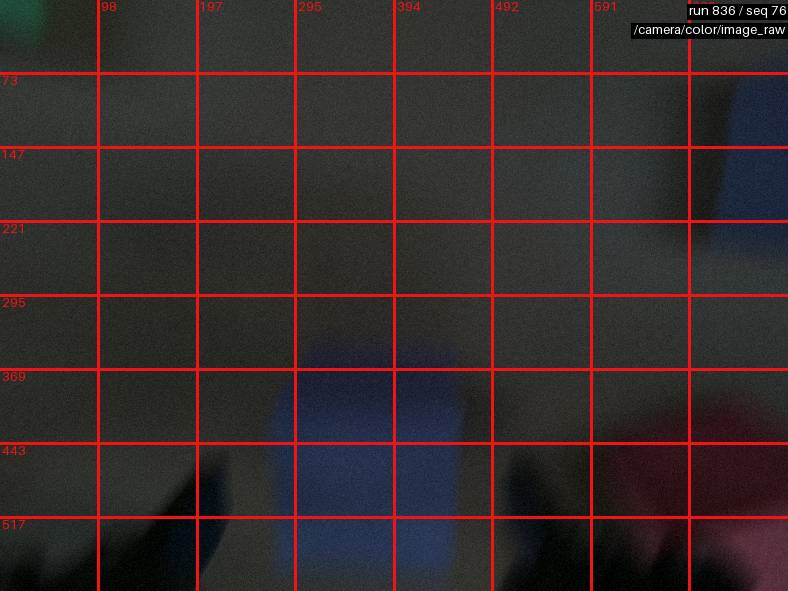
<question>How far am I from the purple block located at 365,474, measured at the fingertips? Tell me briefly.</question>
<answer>20 millimeters, roughly.</answer>
